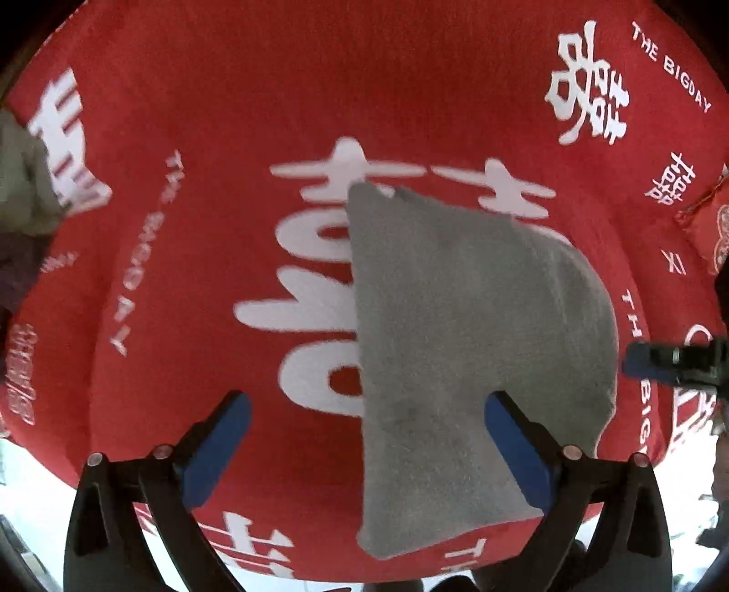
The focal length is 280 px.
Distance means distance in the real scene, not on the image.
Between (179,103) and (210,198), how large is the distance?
0.13 metres

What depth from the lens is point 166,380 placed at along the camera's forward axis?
0.628 feet

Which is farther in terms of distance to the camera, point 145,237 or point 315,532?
point 145,237

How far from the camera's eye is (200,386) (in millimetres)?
191

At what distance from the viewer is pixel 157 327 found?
209 mm

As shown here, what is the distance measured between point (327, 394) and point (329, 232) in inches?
5.41

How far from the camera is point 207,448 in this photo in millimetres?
73

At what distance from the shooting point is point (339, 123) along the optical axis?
0.835ft

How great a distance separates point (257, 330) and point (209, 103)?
0.26 m

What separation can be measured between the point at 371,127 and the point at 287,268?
184 mm

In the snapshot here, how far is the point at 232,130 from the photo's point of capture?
0.24 metres

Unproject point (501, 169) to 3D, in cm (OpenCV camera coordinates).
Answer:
(17.2, -17.6, 29.3)

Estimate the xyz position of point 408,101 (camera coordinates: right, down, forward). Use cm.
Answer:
(4.4, -21.8, 23.3)

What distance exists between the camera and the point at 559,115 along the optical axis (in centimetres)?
21.3

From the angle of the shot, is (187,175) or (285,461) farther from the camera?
(187,175)

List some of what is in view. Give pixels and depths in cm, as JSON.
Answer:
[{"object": "folded grey knit garment", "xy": [469, 328], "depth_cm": 17.0}]

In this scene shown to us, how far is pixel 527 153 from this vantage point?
0.27 m

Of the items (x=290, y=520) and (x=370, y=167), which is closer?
(x=290, y=520)
